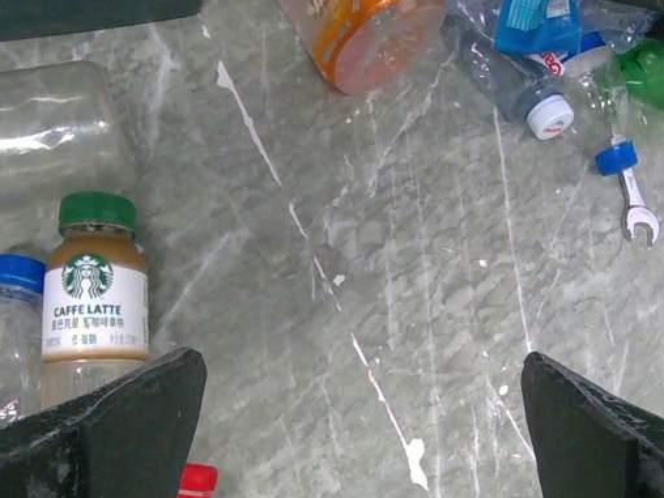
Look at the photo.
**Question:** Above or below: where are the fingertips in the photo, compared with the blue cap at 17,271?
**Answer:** Below.

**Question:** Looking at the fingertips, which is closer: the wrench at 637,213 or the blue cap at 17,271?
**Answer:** The blue cap.

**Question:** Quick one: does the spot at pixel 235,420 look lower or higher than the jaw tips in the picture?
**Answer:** Lower.

